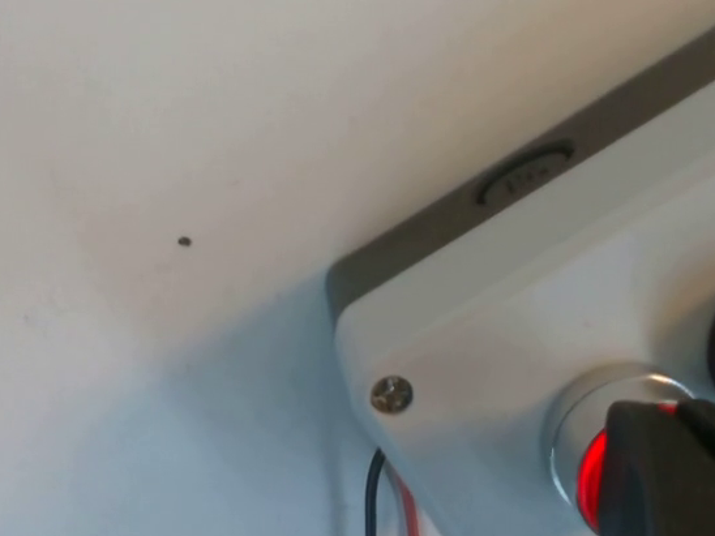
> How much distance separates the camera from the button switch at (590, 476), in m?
About 0.117 m.
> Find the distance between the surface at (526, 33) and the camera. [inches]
About 6.8 in.
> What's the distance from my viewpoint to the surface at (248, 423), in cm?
About 19.1 cm.
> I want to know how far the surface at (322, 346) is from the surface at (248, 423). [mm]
About 27 mm.
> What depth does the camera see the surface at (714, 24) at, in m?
About 0.176 m.
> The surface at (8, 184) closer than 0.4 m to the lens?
Yes.
